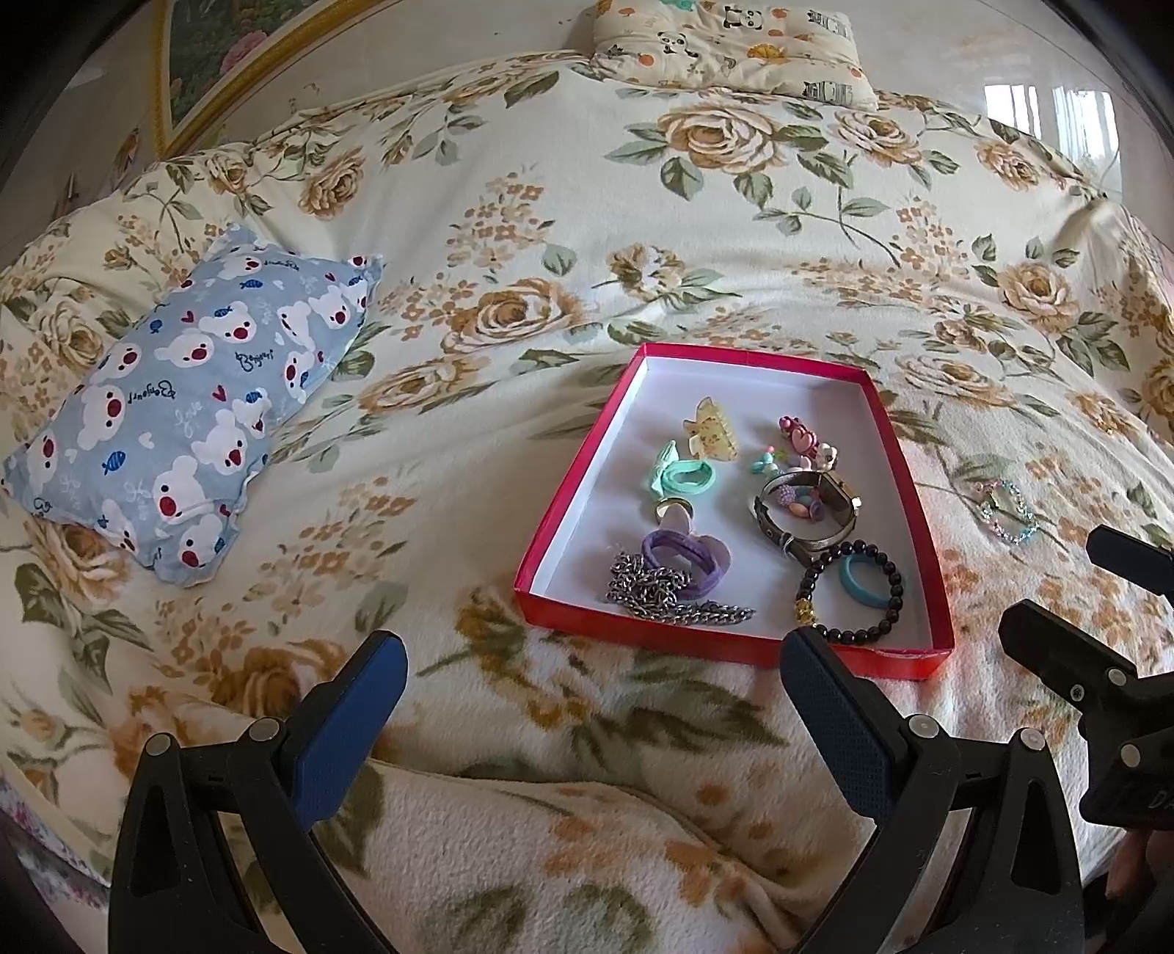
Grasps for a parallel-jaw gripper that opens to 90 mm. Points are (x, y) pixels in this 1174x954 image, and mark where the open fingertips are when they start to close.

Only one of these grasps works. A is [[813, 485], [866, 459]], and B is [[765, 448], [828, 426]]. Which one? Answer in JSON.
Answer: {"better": "B", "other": "slips"}

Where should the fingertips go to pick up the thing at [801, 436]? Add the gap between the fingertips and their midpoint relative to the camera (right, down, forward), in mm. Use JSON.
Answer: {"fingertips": [[788, 451], [823, 438]], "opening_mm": 34, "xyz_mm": [153, -42, 300]}

